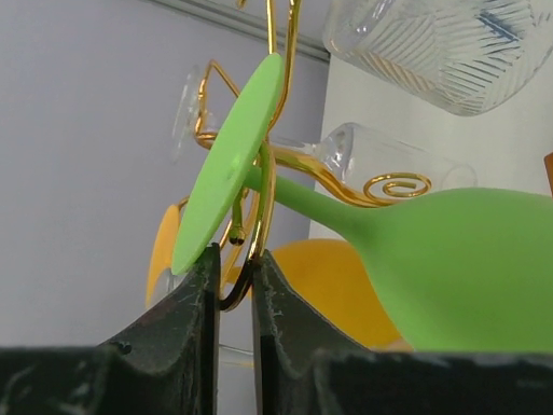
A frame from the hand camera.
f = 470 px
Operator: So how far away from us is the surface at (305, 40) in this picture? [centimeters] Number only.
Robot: 96.7
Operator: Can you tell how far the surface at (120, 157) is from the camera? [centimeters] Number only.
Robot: 80.3
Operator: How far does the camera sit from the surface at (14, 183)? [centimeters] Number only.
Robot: 72.7
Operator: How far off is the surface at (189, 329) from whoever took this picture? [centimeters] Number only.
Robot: 8.2
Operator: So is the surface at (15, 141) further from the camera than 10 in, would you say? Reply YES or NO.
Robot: YES
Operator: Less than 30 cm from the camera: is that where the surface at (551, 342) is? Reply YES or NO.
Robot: YES
